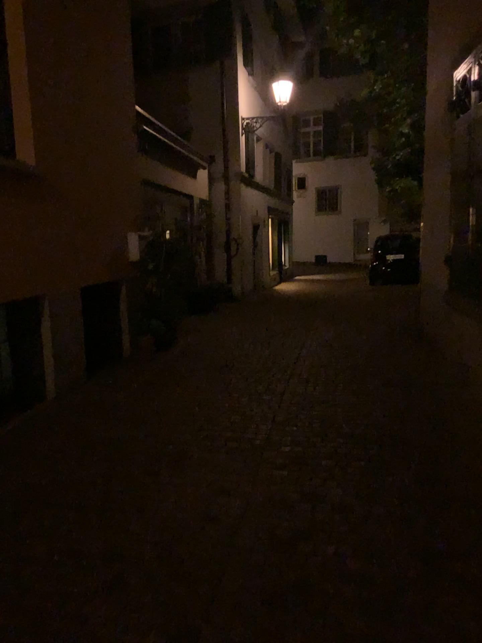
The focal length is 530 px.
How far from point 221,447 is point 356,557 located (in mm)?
1492

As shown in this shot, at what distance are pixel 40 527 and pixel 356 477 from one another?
1.83 meters

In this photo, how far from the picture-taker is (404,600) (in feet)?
7.09

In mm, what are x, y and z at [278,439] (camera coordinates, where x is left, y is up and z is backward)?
(-284, -918, -3918)

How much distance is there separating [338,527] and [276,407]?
6.47 ft

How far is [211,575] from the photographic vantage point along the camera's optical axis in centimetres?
238

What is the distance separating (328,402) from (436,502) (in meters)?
1.88

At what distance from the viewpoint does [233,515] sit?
2.88 meters

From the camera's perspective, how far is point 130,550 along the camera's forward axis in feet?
8.42

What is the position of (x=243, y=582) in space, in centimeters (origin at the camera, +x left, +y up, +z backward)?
(-2, -117, -233)

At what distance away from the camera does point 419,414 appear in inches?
171

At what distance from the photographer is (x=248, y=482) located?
128 inches

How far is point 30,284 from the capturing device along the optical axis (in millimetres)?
4504

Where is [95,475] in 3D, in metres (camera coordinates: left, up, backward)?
(0.91, -1.01, -3.35)

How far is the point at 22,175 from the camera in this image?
4332 millimetres

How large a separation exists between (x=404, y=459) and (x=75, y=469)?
2129 mm

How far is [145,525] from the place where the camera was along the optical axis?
278 centimetres
